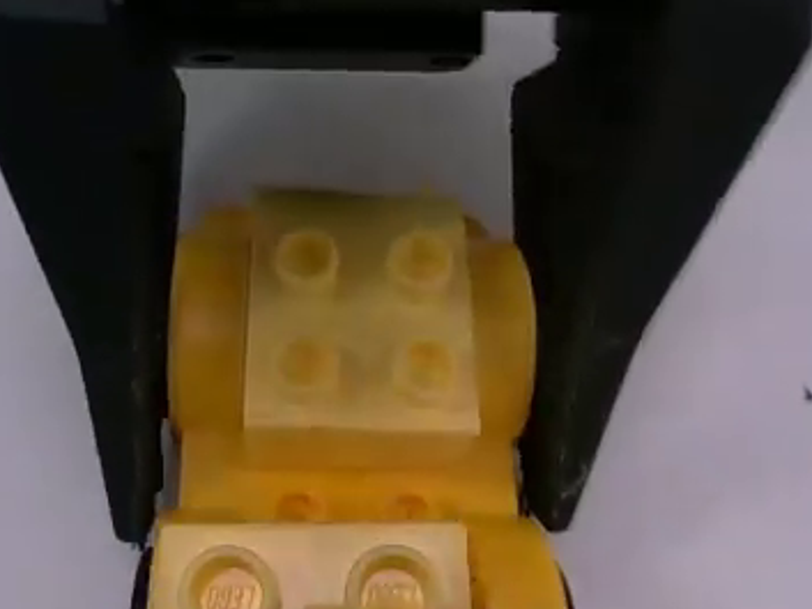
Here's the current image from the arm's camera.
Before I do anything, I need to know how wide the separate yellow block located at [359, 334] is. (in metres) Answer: It measures about 0.032 metres.
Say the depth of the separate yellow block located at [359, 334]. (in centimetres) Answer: About 12.7 centimetres.
